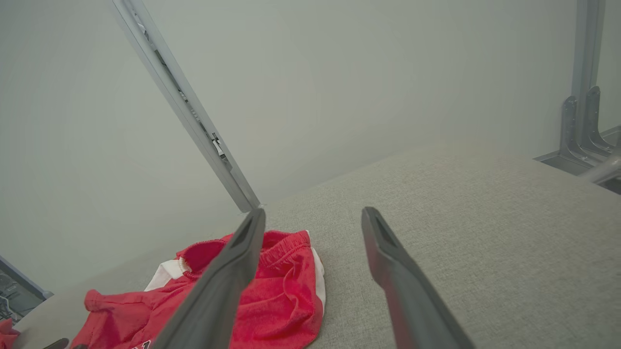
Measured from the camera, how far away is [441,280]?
0.588ft

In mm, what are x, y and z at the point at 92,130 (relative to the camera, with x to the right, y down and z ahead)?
(-580, -115, 631)

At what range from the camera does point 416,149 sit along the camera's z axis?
1.225 feet

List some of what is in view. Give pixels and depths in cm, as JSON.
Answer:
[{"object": "garment", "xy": [286, 290], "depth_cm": 19.3}]

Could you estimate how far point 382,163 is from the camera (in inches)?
14.83

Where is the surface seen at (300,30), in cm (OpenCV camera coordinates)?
(-1.9, -32.9, 55.1)

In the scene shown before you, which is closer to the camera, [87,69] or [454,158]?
[454,158]

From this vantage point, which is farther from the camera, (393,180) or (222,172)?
(222,172)

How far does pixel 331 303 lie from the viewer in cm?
19.9

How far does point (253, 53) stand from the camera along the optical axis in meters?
0.571

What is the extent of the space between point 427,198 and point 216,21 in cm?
57.6

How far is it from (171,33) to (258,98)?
242 millimetres

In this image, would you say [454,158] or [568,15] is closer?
[454,158]

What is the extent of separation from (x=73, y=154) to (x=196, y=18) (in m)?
0.520

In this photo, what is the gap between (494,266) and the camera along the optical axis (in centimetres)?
17.3

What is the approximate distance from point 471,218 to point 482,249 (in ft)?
0.119

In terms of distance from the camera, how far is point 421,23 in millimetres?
546

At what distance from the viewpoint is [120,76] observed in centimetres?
58.1
